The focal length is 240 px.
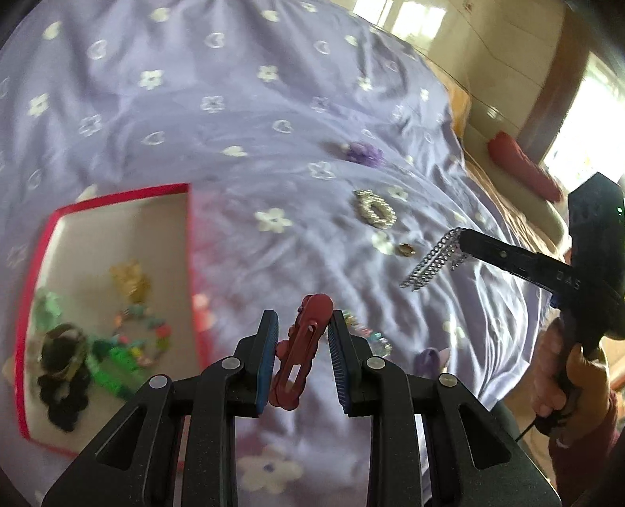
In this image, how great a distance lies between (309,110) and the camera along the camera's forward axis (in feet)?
1.608

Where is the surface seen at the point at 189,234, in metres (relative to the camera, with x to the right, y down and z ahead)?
(-0.120, -0.018, 0.216)

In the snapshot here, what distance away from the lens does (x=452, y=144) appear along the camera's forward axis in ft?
2.273

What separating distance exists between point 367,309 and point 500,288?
287 millimetres

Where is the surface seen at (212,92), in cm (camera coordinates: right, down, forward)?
(-19.3, -31.7, 37.3)

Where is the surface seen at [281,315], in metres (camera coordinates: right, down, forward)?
(-0.028, 0.057, 0.218)

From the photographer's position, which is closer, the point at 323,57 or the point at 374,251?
the point at 374,251

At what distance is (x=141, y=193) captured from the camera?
0.789ft

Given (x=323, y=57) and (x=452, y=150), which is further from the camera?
(x=452, y=150)

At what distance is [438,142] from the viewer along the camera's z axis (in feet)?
2.196

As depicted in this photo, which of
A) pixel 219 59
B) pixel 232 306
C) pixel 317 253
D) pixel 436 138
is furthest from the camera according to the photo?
pixel 436 138

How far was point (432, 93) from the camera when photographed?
1.975 ft

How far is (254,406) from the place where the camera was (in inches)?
2.54

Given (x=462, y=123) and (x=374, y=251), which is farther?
(x=462, y=123)

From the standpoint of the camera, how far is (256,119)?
0.417 m

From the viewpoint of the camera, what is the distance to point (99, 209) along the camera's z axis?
220 mm

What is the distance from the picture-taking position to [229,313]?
20.4 cm

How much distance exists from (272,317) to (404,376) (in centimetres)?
6.6

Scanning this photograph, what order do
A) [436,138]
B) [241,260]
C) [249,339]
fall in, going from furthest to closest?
[436,138], [241,260], [249,339]

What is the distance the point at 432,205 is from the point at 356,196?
0.569 feet

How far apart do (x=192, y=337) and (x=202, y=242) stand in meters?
0.108

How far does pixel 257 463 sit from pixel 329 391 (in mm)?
83

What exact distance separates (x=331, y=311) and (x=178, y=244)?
197 mm
